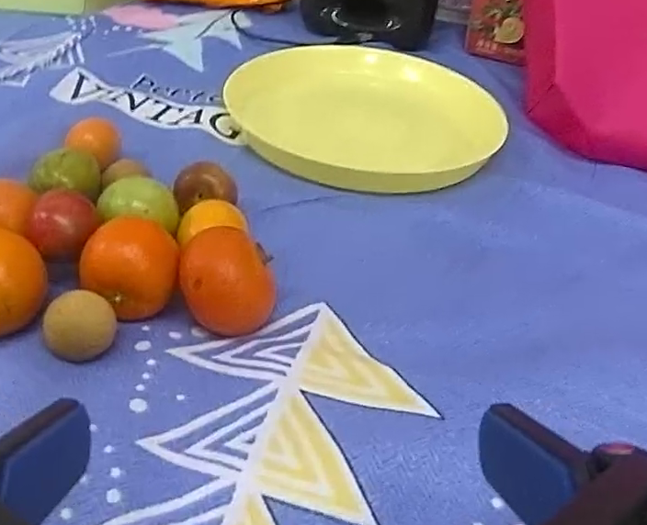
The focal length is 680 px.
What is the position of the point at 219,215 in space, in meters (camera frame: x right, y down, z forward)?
(-0.045, -0.020, 0.290)

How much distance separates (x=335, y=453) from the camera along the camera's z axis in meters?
0.21

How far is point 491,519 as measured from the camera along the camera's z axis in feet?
0.63

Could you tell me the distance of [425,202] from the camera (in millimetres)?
370

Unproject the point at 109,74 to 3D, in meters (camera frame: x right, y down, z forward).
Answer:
(-0.158, -0.140, 0.477)

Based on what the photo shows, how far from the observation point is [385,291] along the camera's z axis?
0.30 meters

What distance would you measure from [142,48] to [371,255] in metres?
0.31

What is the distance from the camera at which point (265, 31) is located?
57.7 cm

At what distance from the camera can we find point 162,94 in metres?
0.46

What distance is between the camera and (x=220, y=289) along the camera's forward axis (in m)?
0.24

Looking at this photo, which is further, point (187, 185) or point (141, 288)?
point (187, 185)

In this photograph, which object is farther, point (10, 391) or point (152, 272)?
point (152, 272)

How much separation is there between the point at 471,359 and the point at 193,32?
421 mm

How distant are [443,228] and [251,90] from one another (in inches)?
7.03

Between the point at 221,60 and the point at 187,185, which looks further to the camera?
the point at 221,60

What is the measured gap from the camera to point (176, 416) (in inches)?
8.52

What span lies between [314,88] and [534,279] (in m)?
0.23
